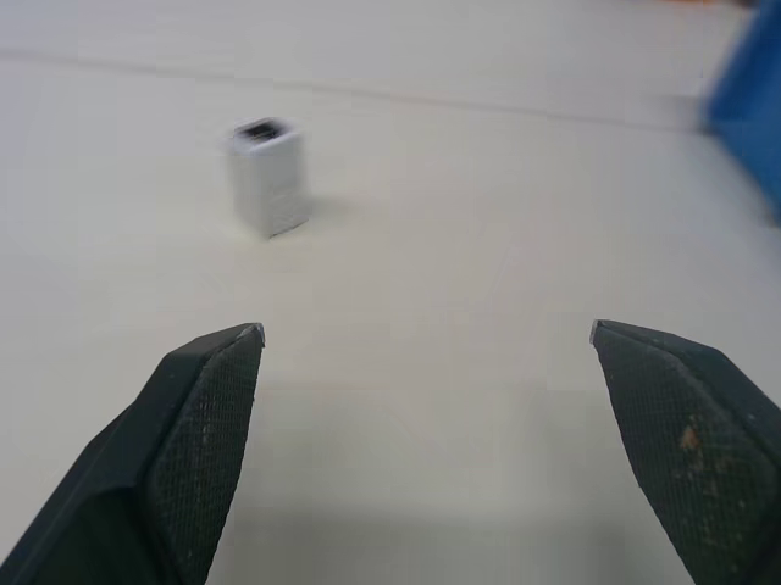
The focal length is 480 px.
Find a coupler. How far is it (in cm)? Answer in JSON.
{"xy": [269, 177], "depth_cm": 15.7}
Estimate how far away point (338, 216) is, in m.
0.188
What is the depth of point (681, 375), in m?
0.072
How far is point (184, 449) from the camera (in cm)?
6.5
